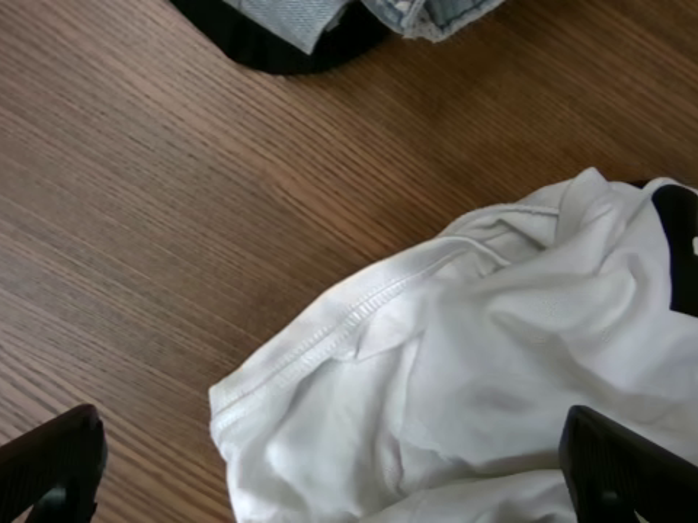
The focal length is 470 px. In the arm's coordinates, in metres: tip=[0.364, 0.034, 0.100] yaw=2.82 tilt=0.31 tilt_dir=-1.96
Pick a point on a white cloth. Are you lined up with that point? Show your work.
White cloth: at (388, 413)
Where the gripper would land: (329, 315)
Error right in the picture ~ 0.025 m
Error up in the picture ~ -0.039 m
Picture right, in the arm's axes = (cos(yaw), sin(yaw)) = (cos(2.82), sin(2.82)) = (-0.949, 0.316)
Picture up, in the arm's axes = (-sin(yaw), cos(yaw)) = (-0.316, -0.949)
Move = error right * picture right + error up * picture up = 0.025 * (-0.949, 0.316) + (-0.039) * (-0.316, -0.949) = (-0.011, 0.045) m
New position = tip + move = (0.364, 0.034) + (-0.011, 0.045) = (0.353, 0.079) m
Distance to move = sqrt((-0.011)**2 + 0.045**2) = 0.046 m
Lined up (within 0.02 m)? 0.046 >= 0.02, so no
